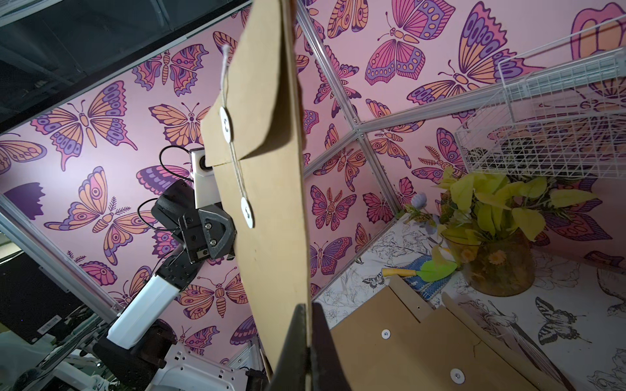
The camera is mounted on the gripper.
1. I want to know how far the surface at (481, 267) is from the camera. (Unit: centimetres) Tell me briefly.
The depth of the surface at (481, 267) is 50.2cm.
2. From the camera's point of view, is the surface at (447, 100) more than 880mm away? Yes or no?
No
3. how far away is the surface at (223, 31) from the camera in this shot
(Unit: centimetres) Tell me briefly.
Measured from the camera, the surface at (223, 31) is 71.8cm away.
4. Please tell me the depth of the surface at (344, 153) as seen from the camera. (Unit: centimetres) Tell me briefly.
The surface at (344, 153) sits 91.2cm from the camera.
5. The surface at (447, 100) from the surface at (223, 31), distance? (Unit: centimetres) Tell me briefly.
A string stretched from the surface at (447, 100) to the surface at (223, 31) would measure 69.9cm.
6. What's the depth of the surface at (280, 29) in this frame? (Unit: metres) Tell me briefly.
The depth of the surface at (280, 29) is 0.063m.
